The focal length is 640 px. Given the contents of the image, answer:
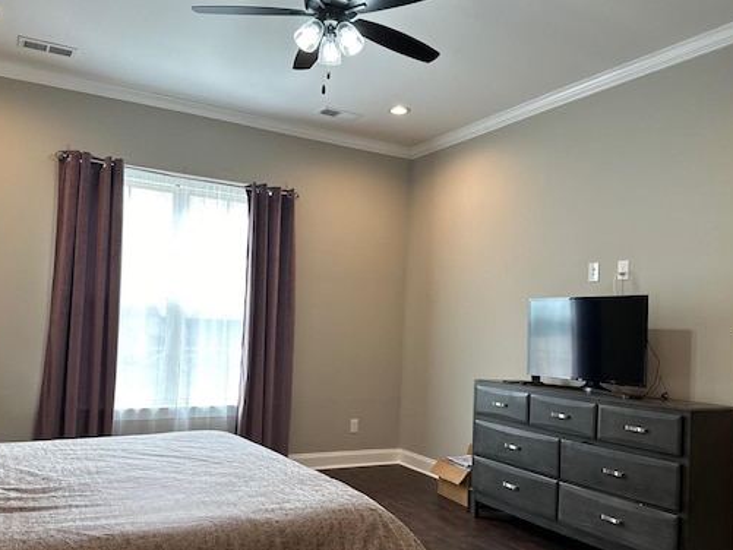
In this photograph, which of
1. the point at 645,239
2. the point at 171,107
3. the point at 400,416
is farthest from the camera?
the point at 400,416

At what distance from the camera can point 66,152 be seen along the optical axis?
4420 millimetres

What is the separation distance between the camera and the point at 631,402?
3284 mm

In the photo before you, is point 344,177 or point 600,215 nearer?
point 600,215

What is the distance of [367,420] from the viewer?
564cm

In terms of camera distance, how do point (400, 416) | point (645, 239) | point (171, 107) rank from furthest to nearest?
1. point (400, 416)
2. point (171, 107)
3. point (645, 239)

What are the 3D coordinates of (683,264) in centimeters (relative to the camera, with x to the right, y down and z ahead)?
(177, -6, 362)

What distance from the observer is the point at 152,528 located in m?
1.77

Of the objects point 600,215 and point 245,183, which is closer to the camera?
point 600,215

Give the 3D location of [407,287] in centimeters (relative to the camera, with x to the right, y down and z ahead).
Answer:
(37, 12, 589)

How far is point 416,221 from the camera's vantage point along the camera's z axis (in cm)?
586

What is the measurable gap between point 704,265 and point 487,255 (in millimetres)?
1741

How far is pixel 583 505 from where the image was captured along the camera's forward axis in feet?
11.3

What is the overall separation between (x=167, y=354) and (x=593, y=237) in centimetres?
310

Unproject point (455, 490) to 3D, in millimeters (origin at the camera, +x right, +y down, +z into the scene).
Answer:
(628, 1522, 4465)

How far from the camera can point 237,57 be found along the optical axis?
4048 mm

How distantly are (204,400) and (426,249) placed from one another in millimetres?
2297

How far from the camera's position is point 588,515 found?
340 centimetres

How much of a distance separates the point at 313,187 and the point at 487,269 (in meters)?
1.62

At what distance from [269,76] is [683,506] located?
11.5ft

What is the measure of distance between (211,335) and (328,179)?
169cm

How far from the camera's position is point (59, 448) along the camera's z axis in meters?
2.79
